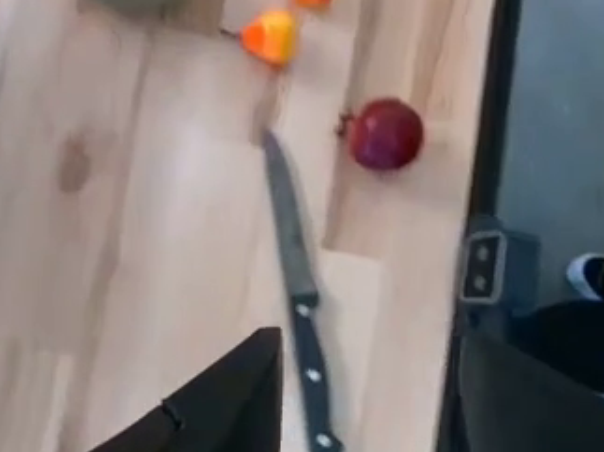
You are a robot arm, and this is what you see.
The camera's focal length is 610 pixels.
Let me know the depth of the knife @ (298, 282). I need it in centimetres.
approximately 37.7 centimetres
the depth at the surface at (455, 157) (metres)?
approximately 0.413 metres
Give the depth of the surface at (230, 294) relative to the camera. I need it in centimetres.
approximately 37.4 centimetres
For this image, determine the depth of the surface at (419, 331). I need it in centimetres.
approximately 39.2 centimetres
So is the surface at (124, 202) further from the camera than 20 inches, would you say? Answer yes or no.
no
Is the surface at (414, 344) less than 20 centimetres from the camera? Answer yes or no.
no
